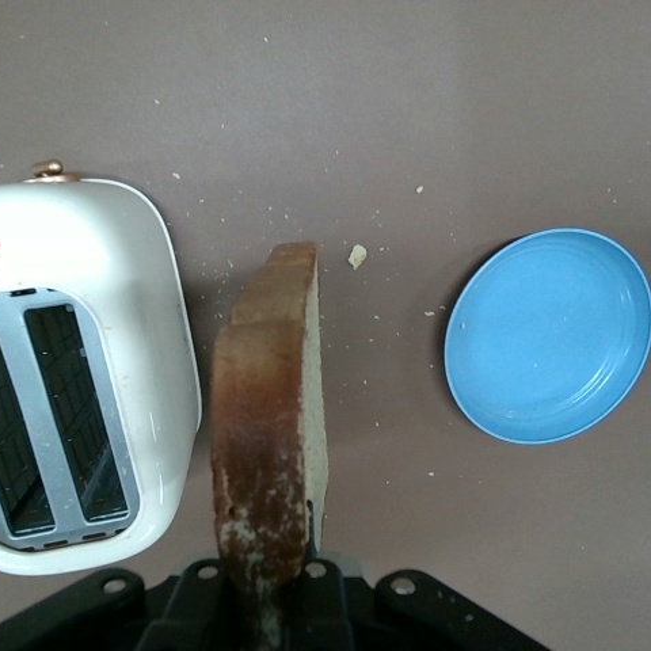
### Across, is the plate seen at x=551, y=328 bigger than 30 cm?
no

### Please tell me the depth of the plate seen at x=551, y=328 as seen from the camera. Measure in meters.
Its depth is about 0.481 m.

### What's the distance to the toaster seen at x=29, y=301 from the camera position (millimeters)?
268 mm or so.

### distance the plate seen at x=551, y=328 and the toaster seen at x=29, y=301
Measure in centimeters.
Around 42.3 cm.

